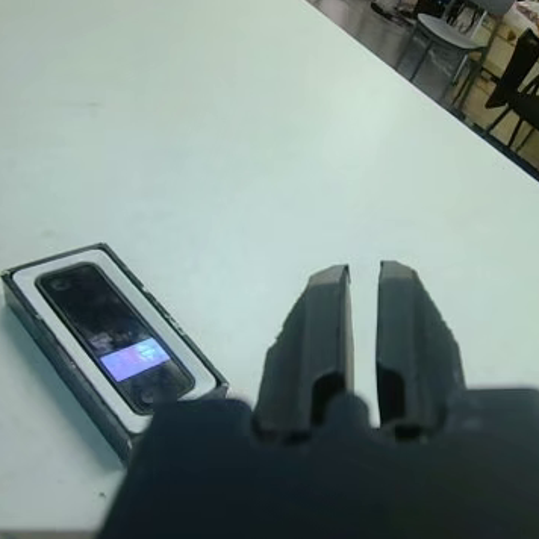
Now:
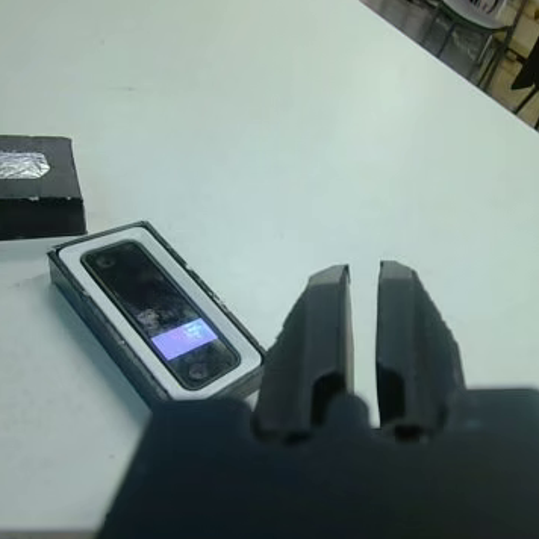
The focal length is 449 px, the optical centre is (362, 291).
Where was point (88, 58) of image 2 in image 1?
[54, 75]
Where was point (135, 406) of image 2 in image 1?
[86, 430]
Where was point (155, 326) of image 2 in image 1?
[108, 349]
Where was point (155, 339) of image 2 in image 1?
[106, 363]
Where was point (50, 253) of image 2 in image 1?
[4, 276]
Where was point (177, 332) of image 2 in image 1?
[130, 355]
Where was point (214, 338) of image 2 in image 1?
[167, 360]
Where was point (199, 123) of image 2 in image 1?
[165, 142]
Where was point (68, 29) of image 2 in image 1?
[35, 46]
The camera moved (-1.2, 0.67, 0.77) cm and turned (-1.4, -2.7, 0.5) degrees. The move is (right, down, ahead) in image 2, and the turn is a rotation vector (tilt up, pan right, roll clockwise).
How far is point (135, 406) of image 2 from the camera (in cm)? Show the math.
Same point in image 1: (86, 430)
Lens distortion: small
Corrected for the turn = (86, 430) rotated by (1.4, 2.7, -0.5) degrees = (117, 417)
Parallax in x = 117 - 135 = -18 px
Pixels from centre = 117 - 362 = -245 px
Depth = (focal length * move right - pixels from centre * move ahead) / parallax = (449 * (-1.2) - (-245) * 0.77) / (-18) = (-538.8 - (-188.65)) / (-18) = -350.15 / (-18) = 19.5 cm
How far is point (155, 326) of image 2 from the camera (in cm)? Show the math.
Same point in image 1: (108, 349)
Lens distortion: small
Corrected for the turn = (108, 349) rotated by (1.4, 2.7, -0.5) degrees = (136, 339)
Parallax in x = 136 - 155 = -19 px
Pixels from centre = 136 - 362 = -226 px
Depth = (focal length * move right - pixels from centre * move ahead) / parallax = (449 * (-1.2) - (-226) * 0.77) / (-19) = (-538.8 - (-174.02)) / (-19) = -364.78 / (-19) = 19.2 cm
